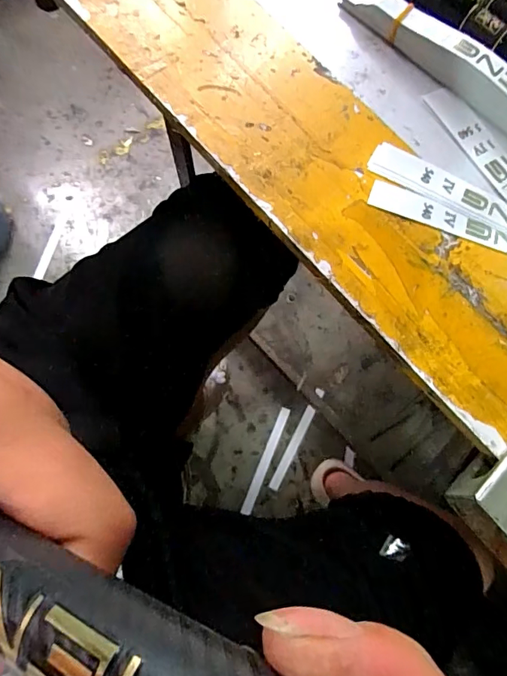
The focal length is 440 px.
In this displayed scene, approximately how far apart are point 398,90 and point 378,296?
0.160 metres

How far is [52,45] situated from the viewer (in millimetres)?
1163

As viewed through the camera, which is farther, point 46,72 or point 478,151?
point 46,72

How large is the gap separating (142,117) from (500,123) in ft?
3.412

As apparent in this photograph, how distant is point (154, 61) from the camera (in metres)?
0.293

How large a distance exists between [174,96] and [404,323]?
209 mm

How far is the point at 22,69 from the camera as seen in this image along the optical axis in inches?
46.39

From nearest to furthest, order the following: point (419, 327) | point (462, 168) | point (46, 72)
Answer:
1. point (419, 327)
2. point (462, 168)
3. point (46, 72)

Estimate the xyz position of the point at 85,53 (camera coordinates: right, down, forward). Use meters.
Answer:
(-0.434, -0.752, 1.150)

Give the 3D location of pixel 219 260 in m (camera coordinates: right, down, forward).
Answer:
(-0.033, -0.084, 0.463)

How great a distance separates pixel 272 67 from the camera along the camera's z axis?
11.58 inches

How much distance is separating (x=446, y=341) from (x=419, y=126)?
0.156 meters

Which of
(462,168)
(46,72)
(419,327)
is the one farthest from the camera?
(46,72)

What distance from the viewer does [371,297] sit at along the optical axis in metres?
0.255

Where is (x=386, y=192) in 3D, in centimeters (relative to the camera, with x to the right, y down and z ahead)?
(8.8, -9.5, 27.2)

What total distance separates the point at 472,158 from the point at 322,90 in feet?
0.375

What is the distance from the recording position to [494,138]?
0.931 feet

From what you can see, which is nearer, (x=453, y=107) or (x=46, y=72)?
(x=453, y=107)

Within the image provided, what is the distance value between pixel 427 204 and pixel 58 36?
1.288 meters

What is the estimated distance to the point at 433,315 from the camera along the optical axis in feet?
0.832

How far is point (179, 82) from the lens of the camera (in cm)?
28.9

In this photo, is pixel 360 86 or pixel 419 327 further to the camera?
pixel 360 86

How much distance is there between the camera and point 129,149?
1.095 m
